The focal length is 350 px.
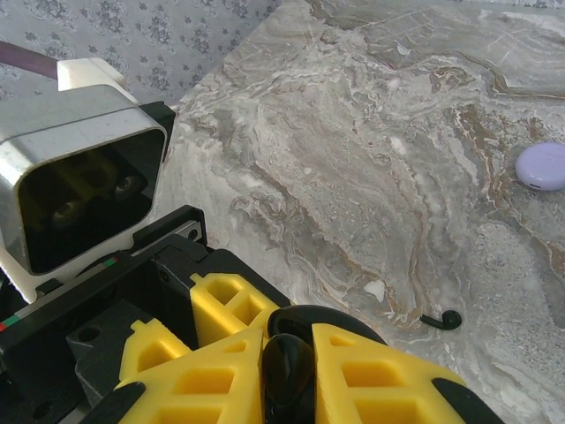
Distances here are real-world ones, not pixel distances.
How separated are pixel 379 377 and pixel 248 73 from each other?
0.62 metres

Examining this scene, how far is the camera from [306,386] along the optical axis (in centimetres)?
8.6

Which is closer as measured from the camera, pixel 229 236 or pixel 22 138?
pixel 22 138

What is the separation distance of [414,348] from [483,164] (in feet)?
0.66

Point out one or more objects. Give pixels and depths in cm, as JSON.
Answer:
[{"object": "pale lavender round case", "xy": [543, 165], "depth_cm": 31.4}, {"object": "black earbud", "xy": [289, 367], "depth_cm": 8.6}]

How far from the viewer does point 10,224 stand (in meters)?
0.08

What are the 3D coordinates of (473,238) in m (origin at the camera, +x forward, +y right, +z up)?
(0.323, 0.179, -0.025)

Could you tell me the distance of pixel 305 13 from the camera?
65.6 cm

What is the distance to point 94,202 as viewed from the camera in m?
0.10

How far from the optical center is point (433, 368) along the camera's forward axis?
0.217 ft

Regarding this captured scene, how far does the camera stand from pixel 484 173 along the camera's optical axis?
35.2cm

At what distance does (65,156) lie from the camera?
0.247 feet

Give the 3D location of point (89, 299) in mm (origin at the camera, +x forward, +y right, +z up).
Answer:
(114, -65, -29)

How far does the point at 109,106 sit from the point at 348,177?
34.7 centimetres

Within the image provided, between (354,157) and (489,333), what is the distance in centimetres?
23.7

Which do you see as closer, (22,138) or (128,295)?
(22,138)

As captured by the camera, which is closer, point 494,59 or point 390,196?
point 390,196

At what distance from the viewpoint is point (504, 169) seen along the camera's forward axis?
13.64 inches
